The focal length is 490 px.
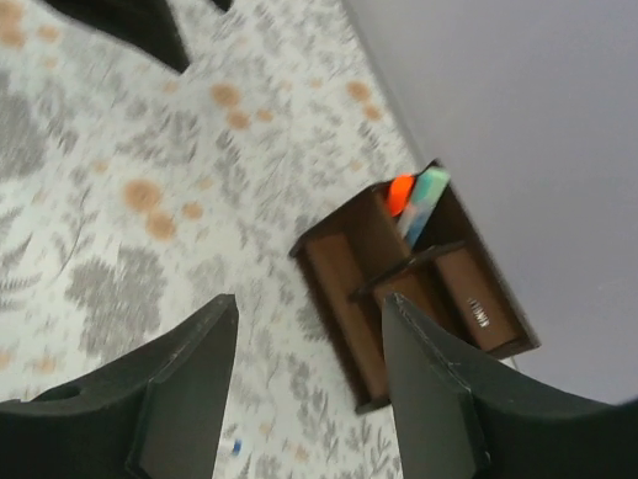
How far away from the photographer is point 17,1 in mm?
557

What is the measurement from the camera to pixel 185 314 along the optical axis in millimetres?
466

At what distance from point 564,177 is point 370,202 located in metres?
0.235

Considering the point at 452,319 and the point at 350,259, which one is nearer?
the point at 452,319

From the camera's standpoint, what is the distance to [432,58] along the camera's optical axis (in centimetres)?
67.0

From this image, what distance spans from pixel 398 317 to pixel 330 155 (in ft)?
1.704

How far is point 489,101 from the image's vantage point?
0.601m

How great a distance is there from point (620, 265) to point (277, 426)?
379 mm

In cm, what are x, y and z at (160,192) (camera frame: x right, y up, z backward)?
(-16.9, 5.0, -51.4)

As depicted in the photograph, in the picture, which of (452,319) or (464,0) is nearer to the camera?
(452,319)

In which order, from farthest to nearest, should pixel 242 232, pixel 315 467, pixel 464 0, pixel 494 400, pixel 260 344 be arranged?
pixel 464 0 → pixel 242 232 → pixel 260 344 → pixel 315 467 → pixel 494 400

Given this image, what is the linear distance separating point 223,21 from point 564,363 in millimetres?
619

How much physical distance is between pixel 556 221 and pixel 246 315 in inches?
14.13

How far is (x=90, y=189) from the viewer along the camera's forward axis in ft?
1.598

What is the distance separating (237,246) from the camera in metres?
0.518

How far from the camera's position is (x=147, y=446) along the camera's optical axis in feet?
0.228

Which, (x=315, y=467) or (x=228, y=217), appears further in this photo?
(x=228, y=217)

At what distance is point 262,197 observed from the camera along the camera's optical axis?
558 mm

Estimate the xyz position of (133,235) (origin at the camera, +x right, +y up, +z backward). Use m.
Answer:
(-0.186, 0.004, -0.482)

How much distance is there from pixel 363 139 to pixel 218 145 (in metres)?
0.203

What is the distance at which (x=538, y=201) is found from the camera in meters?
0.561

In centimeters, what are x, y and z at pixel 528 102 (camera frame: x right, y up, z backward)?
(24.1, 15.7, -55.6)

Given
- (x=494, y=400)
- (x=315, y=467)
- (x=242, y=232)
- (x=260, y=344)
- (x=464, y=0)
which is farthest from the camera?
(x=464, y=0)
